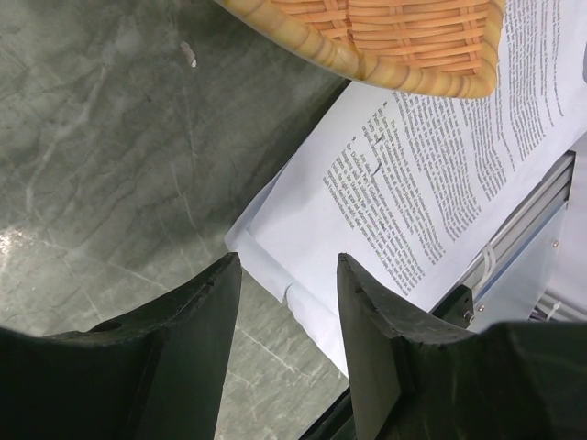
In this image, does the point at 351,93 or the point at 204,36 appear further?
the point at 351,93

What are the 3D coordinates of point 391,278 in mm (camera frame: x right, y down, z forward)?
(68, 45, 271)

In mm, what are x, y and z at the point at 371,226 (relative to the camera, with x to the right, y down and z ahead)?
(44, 5, 229)

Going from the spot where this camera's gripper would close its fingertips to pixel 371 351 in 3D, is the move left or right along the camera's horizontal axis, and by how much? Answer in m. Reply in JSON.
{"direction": "right", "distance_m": 0.021}

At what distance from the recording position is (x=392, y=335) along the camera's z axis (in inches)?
2.66

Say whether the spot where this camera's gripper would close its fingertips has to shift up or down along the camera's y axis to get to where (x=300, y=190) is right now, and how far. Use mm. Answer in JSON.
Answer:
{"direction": "up", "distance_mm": 33}

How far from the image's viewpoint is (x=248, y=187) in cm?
16.4

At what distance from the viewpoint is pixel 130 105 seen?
0.402 feet

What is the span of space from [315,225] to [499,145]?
0.607 feet

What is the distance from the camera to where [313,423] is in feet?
0.962

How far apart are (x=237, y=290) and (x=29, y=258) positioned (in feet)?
0.237

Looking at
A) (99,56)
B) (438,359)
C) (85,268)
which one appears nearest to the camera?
(438,359)

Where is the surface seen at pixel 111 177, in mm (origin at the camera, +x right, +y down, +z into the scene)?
(-68, -15, 128)

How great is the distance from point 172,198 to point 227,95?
0.046 m

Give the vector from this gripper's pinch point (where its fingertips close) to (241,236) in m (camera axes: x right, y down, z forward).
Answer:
(-0.023, -0.010, 0.023)

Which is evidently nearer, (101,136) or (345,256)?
(101,136)

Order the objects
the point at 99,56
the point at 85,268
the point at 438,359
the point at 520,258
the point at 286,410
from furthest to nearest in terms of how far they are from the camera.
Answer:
the point at 520,258 > the point at 286,410 > the point at 85,268 > the point at 99,56 > the point at 438,359

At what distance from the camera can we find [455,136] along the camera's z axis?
24.3 cm

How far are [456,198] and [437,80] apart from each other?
151 mm

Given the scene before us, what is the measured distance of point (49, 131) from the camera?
0.112 m

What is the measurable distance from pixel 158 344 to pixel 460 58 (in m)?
0.163

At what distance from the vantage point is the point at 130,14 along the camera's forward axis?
0.367ft

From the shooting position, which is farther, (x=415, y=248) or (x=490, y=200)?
(x=490, y=200)

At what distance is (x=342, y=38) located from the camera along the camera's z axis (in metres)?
0.127

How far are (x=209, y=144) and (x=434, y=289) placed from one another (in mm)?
253

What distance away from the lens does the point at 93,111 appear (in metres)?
0.117

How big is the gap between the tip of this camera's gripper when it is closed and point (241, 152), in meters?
0.051
